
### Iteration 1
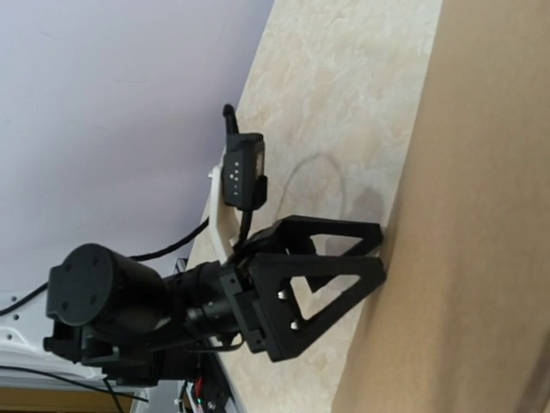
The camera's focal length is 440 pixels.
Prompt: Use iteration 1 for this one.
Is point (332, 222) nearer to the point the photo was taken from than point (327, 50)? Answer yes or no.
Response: yes


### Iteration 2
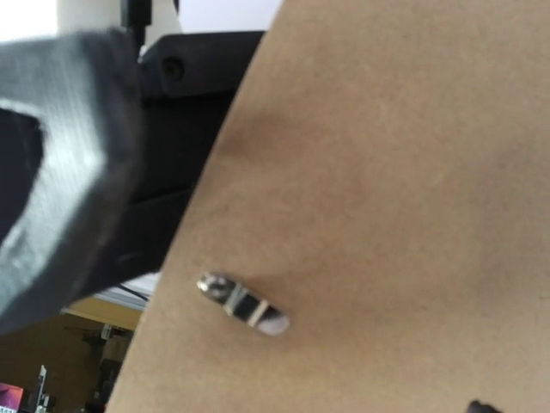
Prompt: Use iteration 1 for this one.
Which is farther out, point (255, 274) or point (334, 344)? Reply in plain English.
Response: The more distant is point (334, 344).

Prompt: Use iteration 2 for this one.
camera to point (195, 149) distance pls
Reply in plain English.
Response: It's roughly 13.6 centimetres from the lens.

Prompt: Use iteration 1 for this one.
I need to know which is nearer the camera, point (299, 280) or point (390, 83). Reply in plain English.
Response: Point (390, 83) is the nearer one.

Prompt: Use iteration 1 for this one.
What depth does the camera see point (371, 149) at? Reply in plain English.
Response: The depth is 37.9 centimetres.

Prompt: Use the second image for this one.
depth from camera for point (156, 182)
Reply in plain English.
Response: I'd estimate 12.8 centimetres.

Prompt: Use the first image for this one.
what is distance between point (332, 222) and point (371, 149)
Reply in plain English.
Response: roughly 8.1 centimetres

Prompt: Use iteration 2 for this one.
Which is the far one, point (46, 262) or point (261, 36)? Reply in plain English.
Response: Farther: point (261, 36)

